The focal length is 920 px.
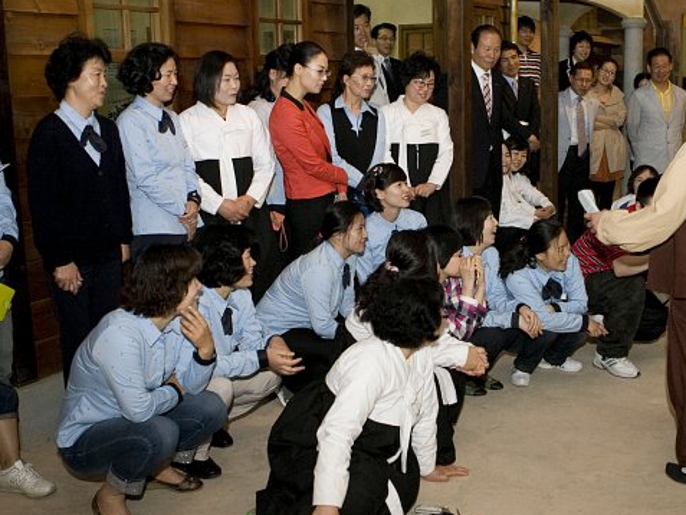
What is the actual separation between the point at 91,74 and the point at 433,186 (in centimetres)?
235

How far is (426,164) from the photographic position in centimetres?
583

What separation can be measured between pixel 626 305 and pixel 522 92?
2.49 metres

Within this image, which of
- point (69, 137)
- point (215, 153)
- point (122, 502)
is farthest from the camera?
point (215, 153)

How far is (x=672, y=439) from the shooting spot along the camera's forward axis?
410 cm

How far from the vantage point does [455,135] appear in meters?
6.27

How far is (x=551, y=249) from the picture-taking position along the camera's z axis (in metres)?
4.89

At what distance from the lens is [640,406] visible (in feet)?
14.9

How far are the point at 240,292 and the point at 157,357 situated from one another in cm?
74

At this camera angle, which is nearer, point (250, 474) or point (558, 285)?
point (250, 474)

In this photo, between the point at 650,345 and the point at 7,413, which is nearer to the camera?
the point at 7,413

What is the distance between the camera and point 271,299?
4.45 meters

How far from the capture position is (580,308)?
5004 millimetres

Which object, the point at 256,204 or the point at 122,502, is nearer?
the point at 122,502

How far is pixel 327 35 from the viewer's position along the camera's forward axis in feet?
22.7

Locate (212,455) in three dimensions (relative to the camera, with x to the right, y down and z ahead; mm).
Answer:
(-571, 869, 4115)

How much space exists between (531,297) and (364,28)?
3356mm

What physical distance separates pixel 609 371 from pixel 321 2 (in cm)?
348

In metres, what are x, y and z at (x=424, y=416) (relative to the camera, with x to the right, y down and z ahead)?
(0.32, 0.61, 3.52)

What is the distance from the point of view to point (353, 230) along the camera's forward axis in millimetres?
4199

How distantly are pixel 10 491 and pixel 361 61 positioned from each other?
297 cm

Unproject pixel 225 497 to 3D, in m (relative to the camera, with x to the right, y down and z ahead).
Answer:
(-0.46, 0.95, 3.70)

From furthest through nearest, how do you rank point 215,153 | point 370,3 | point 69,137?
point 370,3 > point 215,153 > point 69,137
